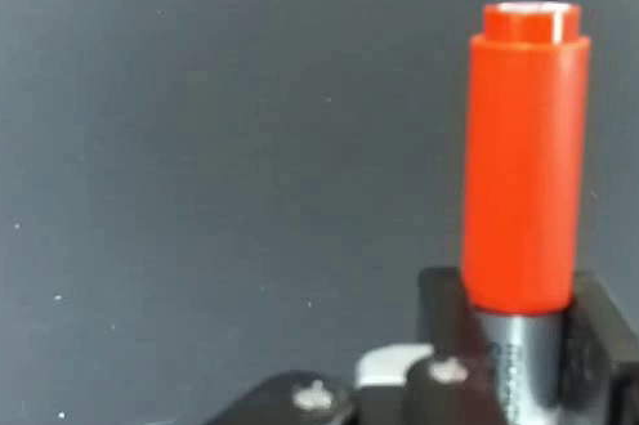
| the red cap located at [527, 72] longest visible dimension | 50 millimetres |
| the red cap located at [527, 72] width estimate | 18 millimetres |
